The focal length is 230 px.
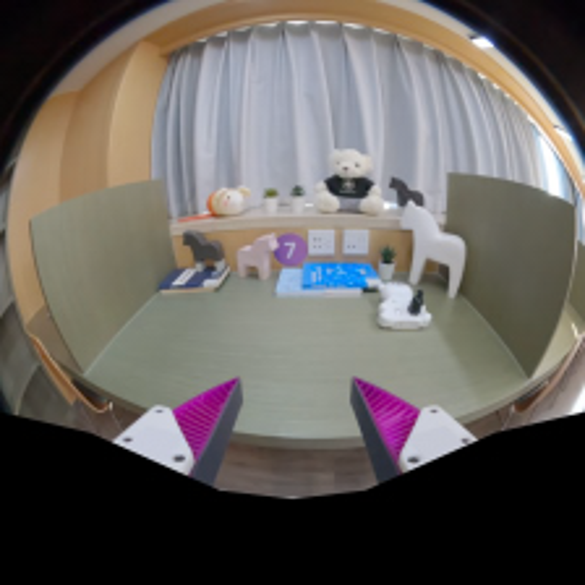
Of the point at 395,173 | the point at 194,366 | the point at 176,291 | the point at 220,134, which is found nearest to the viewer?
the point at 194,366

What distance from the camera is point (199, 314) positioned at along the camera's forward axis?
57.3 cm

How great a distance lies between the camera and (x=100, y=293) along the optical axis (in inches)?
16.96

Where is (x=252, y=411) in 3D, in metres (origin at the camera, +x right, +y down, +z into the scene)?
(-0.064, 0.188, 0.321)

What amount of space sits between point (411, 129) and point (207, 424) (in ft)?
4.59

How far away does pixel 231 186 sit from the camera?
105.1 cm

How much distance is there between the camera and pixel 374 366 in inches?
15.40

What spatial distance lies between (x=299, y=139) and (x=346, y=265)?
67.4 centimetres

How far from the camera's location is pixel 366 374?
37.8 cm

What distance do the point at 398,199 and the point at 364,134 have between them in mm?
476

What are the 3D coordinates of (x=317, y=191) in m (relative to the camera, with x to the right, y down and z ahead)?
(0.086, -0.352, 0.750)

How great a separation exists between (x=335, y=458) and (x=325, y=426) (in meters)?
0.75

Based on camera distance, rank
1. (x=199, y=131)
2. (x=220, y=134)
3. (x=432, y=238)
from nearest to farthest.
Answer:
1. (x=432, y=238)
2. (x=199, y=131)
3. (x=220, y=134)

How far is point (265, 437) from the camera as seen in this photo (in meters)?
0.28

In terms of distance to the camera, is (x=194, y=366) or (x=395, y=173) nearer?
(x=194, y=366)

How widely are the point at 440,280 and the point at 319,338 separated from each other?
53.4 cm

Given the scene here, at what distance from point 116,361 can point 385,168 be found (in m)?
1.35

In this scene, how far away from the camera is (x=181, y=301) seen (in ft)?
2.10

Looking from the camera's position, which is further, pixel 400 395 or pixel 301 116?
pixel 301 116

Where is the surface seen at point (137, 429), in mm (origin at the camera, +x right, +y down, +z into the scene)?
(-71, 63, 70)

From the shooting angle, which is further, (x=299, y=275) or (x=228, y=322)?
(x=299, y=275)

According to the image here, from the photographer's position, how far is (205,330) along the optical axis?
51.2cm

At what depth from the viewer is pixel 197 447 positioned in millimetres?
73
